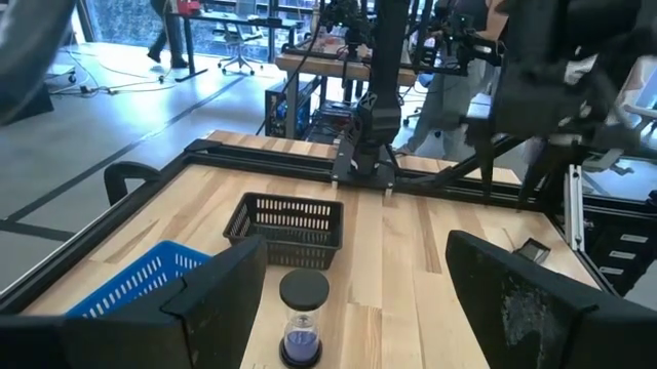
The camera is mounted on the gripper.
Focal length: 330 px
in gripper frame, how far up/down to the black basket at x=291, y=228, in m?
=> down by 0.184 m
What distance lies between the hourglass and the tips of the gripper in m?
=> ~0.233 m
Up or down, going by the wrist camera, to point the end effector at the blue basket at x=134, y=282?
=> down
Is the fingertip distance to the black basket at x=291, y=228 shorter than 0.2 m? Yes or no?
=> no
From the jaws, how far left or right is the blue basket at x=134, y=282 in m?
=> left by 0.230 m
